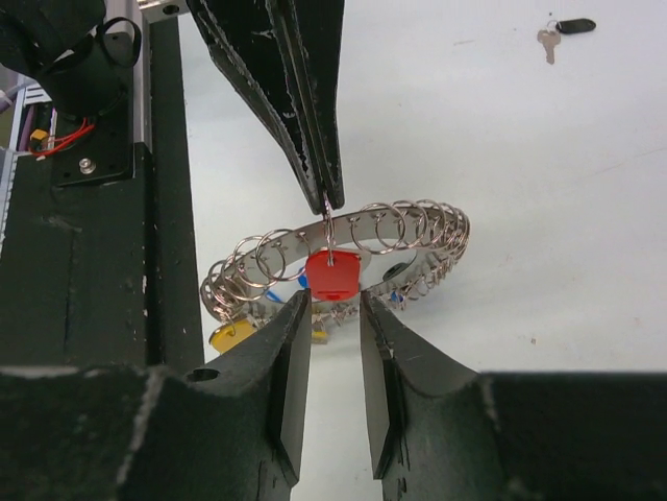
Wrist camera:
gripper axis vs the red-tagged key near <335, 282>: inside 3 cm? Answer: yes
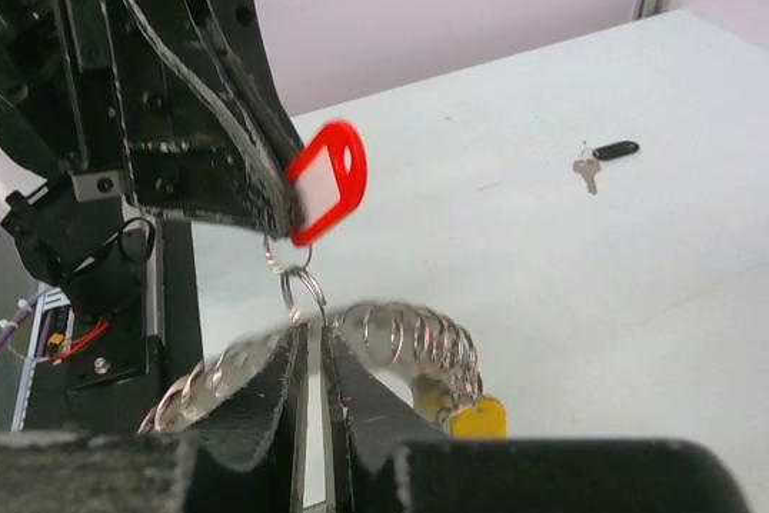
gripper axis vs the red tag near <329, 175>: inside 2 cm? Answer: no
